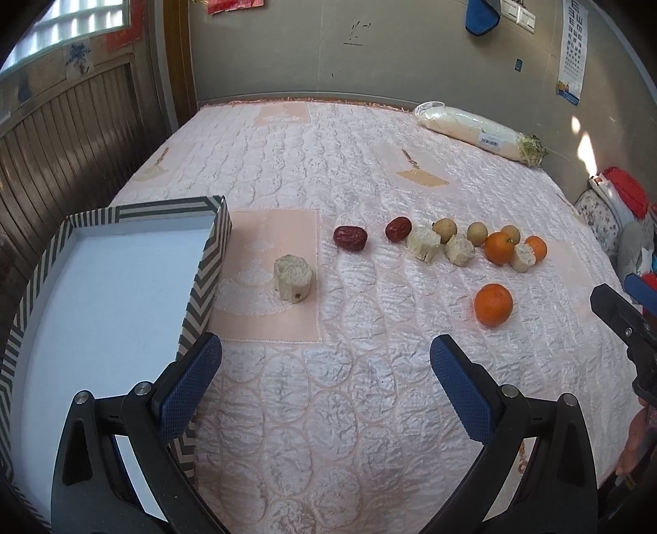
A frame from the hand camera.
* **the spot at pixel (253, 278) camera distance:** 19 cm.
* **measured depth of the spot at pixel (118, 272):** 18 cm.
* **dist the spot at pixel (383, 214) to the spot at pixel (253, 278):** 14 cm.
* **the spot at pixel (148, 408) / the spot at pixel (304, 93) distance:** 77 cm.
* **estimated depth of the spot at pixel (368, 420):** 13 cm.
* **distance camera to the spot at pixel (265, 403):** 13 cm.
* **greater camera distance (the spot at pixel (383, 214), the spot at pixel (304, 93)):** The spot at pixel (304, 93).
* **depth reading for the spot at pixel (148, 408):** 6 cm.
